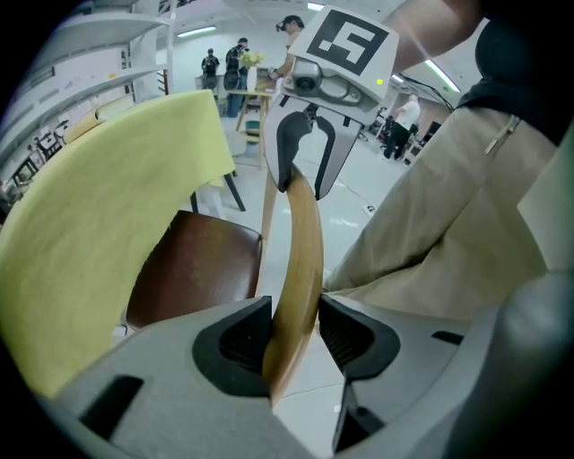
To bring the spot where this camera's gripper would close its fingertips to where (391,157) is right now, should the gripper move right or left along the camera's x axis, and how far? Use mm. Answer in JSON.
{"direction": "right", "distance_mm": 2605}

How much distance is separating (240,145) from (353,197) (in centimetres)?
130.4

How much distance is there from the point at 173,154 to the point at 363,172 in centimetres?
229.8

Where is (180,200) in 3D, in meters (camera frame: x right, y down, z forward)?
(-0.299, -0.079, 0.301)

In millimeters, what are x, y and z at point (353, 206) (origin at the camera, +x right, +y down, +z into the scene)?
(682, -254, 1414)

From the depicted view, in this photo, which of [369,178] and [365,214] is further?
[369,178]

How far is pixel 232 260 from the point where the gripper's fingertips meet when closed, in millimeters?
331

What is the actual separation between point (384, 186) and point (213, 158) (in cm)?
225.8

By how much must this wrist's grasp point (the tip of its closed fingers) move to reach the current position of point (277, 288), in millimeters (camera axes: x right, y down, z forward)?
(-102, 334, 741)

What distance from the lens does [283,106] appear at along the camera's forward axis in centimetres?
11.6

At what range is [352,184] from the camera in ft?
5.39

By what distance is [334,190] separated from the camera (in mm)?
1490

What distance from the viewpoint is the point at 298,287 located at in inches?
4.18

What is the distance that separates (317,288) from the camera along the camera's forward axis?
10.5 centimetres

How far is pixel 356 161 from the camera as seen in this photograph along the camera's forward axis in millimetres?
2064

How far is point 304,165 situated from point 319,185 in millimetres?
1651

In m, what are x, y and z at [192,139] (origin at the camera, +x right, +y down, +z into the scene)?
(-0.264, -0.240, 0.273)

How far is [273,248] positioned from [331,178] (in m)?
0.88

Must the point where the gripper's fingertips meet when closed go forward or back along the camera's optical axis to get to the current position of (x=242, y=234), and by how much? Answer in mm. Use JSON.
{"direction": "forward", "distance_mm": 319}

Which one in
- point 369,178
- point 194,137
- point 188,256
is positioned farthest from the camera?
point 369,178

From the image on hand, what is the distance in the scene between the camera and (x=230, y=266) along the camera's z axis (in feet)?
1.22

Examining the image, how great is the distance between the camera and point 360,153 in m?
2.36

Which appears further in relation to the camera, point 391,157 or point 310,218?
point 391,157

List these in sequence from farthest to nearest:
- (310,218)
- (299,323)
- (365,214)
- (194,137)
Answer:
(365,214) → (194,137) → (310,218) → (299,323)

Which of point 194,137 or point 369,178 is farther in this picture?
point 369,178

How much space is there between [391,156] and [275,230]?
3.79 metres

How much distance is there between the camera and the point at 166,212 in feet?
0.82
